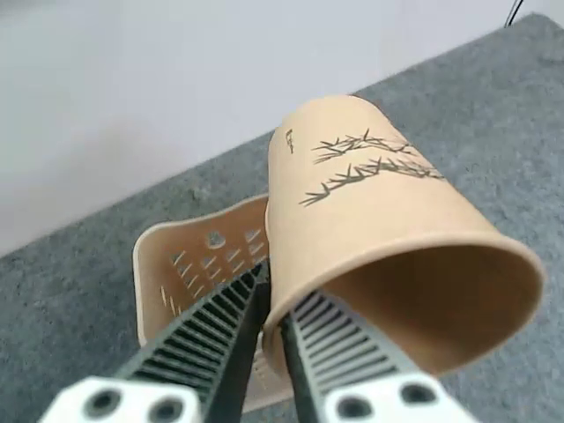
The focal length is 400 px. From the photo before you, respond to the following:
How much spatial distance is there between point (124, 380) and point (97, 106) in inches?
12.84

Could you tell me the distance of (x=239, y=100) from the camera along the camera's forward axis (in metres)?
0.424

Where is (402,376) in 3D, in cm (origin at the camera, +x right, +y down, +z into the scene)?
(2.3, 3.1, 7.5)

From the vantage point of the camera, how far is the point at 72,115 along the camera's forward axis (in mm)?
343

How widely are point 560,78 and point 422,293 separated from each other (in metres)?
0.485

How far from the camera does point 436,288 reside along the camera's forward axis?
14.2 cm

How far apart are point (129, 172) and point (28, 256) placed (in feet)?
0.425

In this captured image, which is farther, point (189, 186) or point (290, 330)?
point (189, 186)

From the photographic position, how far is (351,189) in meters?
0.106

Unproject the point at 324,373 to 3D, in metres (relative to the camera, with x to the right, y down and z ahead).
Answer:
(0.009, 0.033, 0.081)

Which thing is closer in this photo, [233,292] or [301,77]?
[233,292]

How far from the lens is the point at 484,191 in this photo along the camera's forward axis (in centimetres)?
40.1

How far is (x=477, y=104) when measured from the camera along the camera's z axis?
1.549 ft

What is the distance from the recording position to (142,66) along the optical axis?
0.345 m

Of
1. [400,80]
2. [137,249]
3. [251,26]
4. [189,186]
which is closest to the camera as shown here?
[137,249]

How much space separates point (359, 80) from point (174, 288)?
1.191ft

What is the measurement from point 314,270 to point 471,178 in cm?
37.3

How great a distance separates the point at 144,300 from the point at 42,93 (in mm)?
223

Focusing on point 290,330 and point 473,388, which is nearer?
point 290,330

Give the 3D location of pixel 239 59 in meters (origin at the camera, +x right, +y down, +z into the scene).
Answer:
(-0.041, -0.149, 0.389)

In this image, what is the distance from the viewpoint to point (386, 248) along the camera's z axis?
0.084m

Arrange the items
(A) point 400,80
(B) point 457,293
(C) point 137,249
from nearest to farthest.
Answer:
1. (B) point 457,293
2. (C) point 137,249
3. (A) point 400,80

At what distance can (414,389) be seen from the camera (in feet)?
0.244
